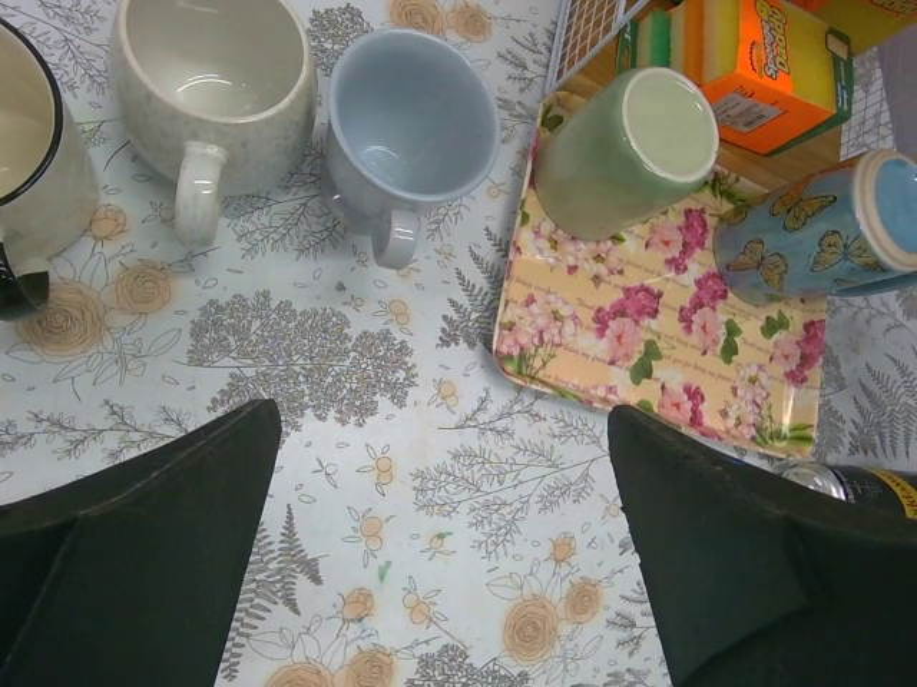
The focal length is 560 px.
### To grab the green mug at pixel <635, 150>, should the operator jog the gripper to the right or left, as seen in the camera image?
Right.

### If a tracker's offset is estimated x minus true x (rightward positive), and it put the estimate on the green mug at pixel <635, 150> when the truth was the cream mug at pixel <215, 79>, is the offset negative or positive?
Positive.

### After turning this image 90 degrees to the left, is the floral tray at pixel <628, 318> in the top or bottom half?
Top.

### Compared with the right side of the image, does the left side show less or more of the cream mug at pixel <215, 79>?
More.

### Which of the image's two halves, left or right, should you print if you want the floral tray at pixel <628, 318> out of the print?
Left.

